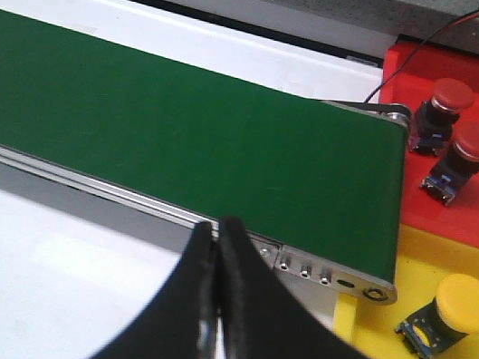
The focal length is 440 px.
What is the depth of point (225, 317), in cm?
8.9
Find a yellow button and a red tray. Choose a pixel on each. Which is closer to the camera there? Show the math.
Yellow button: at (466, 304), depth ≈ 27.8 cm
Red tray: at (474, 219), depth ≈ 40.8 cm
Depths: 27.8 < 40.8
Answer: yellow button
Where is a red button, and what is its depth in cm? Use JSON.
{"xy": [453, 93], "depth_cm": 40.7}
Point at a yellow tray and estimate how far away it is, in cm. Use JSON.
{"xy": [428, 257], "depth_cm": 37.5}
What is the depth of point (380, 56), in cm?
54.8
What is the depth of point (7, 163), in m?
0.35
